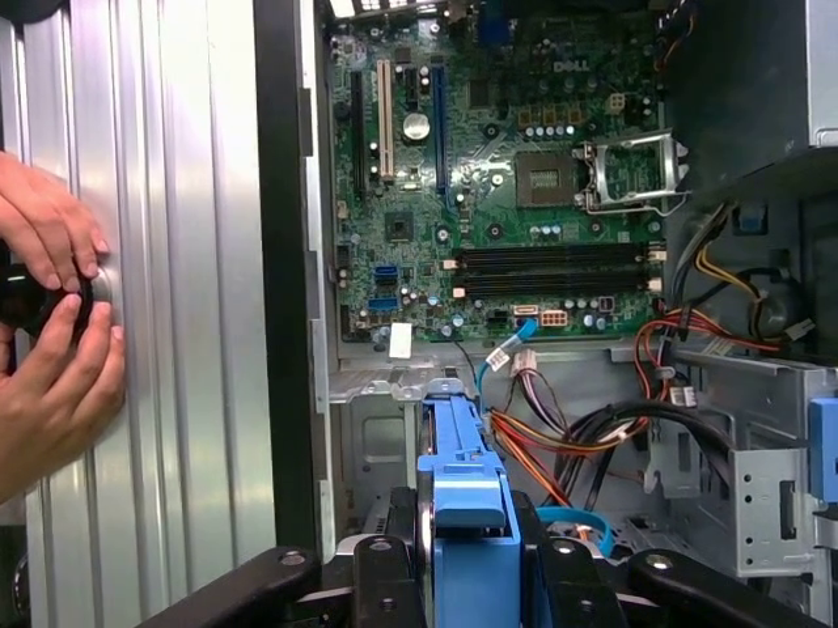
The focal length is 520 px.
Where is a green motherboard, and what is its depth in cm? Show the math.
Pixel: (498, 169)
Endpoints: (494, 43), (501, 335)
Apparent size = √((501 − 494)² + (335 − 43)²) = 292 px
Real size ≈ 21.9 cm
Depth = focal length × real size ÷ apparent size = 520 × 21.9 ÷ 292 = 39.0 cm
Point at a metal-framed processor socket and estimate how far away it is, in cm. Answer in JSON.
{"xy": [627, 177], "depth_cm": 38.1}
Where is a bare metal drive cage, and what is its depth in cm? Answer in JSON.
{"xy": [766, 484], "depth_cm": 24.2}
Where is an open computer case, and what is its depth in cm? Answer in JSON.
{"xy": [363, 438], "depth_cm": 40.9}
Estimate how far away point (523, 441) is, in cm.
34.1
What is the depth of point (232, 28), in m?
0.41
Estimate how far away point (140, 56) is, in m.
0.41
